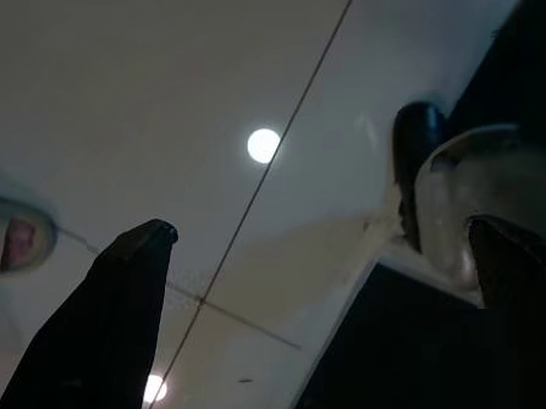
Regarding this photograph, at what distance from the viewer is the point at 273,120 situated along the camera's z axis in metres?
0.617

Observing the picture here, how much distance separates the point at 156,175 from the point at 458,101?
38.6cm

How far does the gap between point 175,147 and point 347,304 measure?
306mm

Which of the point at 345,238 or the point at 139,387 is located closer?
the point at 139,387

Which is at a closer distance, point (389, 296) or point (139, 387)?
point (139, 387)

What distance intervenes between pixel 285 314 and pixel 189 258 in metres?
0.149

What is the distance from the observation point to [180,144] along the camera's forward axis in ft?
2.085

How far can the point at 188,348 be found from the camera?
2.330 feet

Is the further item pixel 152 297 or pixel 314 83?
pixel 314 83

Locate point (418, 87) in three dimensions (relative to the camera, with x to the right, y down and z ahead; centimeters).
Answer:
(17.5, -14.1, 58.9)

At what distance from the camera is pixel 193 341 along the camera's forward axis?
2.319ft

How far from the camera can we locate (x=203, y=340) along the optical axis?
705 mm

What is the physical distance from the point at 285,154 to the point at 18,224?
1.155ft

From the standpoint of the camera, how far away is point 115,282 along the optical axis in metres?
0.083

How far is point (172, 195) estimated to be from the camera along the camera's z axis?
0.652 meters

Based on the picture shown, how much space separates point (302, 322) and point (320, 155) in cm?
23.1

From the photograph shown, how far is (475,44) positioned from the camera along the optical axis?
1.867 ft

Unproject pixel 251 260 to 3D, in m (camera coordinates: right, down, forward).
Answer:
(-0.028, 0.073, 0.672)

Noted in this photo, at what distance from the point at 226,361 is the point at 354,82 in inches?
16.32

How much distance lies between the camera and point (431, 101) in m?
0.592

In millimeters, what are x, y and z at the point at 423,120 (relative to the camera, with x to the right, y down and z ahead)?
(176, -99, 577)
